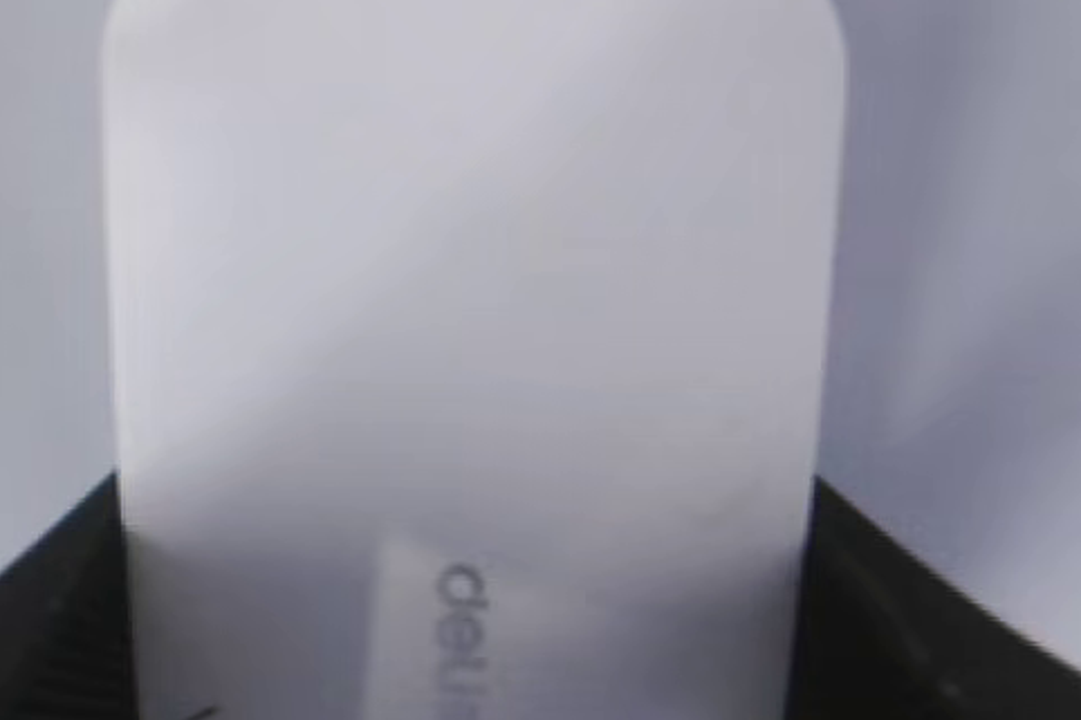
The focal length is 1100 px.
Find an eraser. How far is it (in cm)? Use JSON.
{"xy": [463, 245], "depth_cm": 9.2}
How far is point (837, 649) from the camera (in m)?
0.091
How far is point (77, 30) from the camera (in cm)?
12.3
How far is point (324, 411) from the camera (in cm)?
9.6
